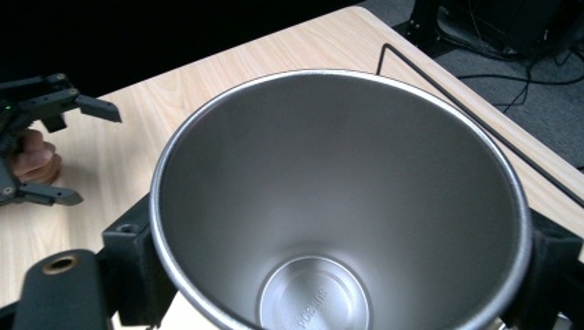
In terms of distance to the camera, between the spot at pixel (26, 168) and the spot at pixel (562, 135) the larger belongs to the spot at pixel (562, 135).
As the crow flies, the spot at pixel (288, 250) to the spot at pixel (544, 55) is 67 inches.
The segment joining the spot at pixel (26, 168) and the spot at pixel (562, 135) has a length of 61 inches.
The distance separating the spot at pixel (145, 292) and the spot at pixel (37, 127) is roughly 19 inches.
